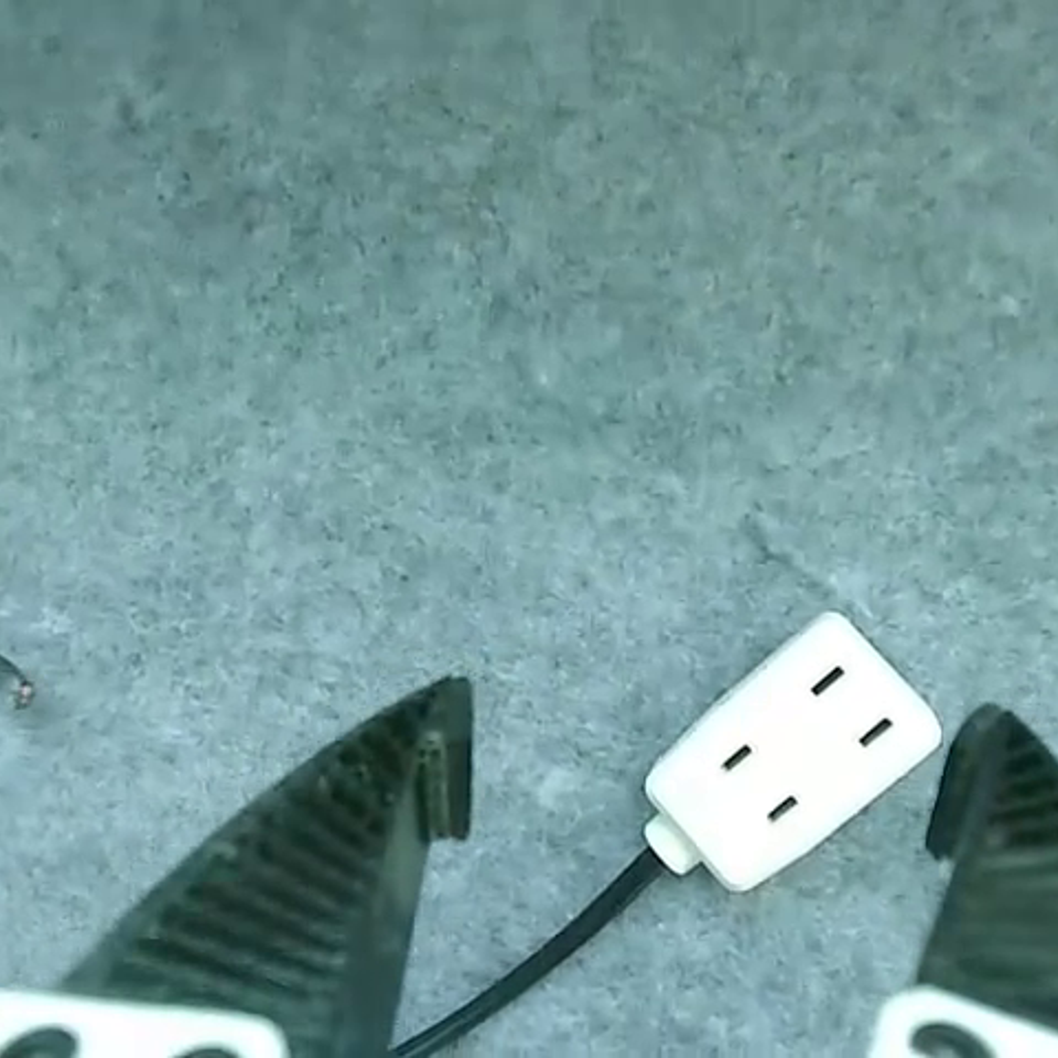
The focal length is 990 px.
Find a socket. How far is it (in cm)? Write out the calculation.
Location: (792, 752)
Edge pixels: (665, 860), (893, 668)
Apparent size = √((893 - 665)² + (860 - 668)²) = 298 px
True size ≈ 5.9 cm
Distance = focal length · true size / apparent size = 990 · 5.9 / 298 = 19.6 cm
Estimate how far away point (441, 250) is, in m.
0.224
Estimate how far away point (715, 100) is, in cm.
21.1
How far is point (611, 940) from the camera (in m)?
0.206
